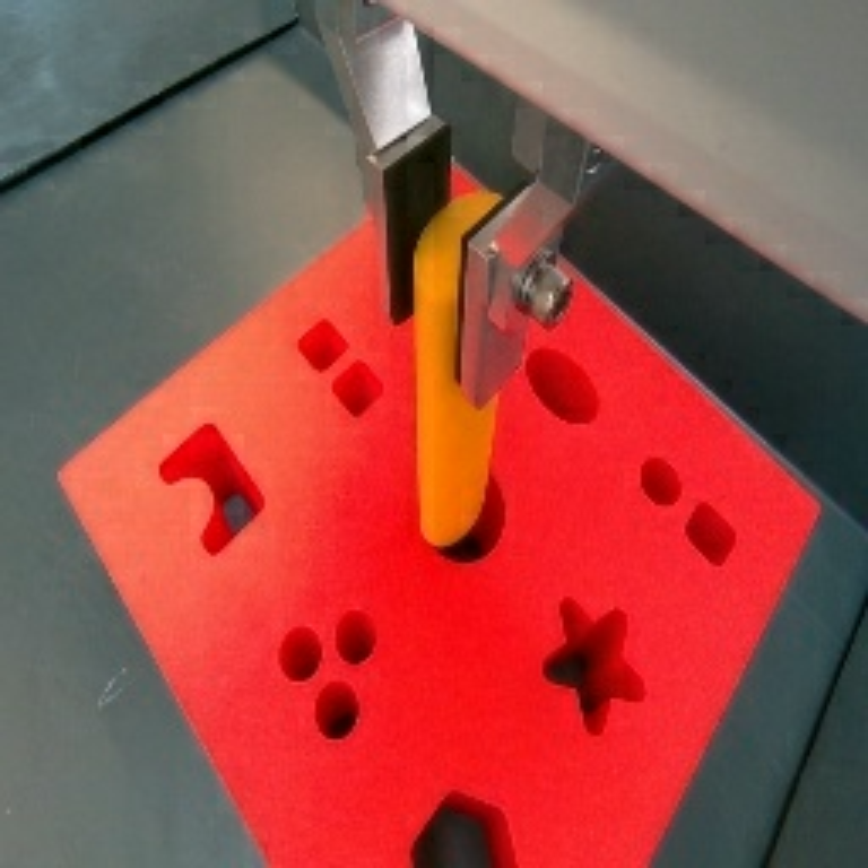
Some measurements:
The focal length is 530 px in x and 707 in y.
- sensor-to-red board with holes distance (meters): 0.227
